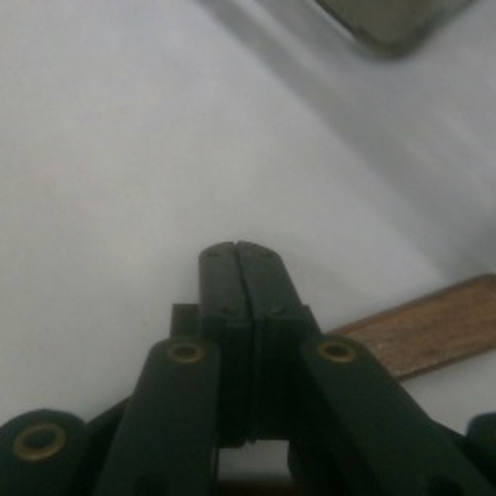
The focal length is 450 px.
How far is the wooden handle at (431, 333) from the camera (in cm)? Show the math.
Real size ~ 1.6 cm
Endpoints: (419, 300), (443, 366)
Apparent size = sqrt((443 - 419)**2 + (366 - 300)**2) = 70 px
Distance from the camera = focal length * real size / apparent size = 450 * 1.6 / 70 = 10.3 cm
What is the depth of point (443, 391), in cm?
10.5
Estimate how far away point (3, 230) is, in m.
0.12
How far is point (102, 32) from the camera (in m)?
0.13
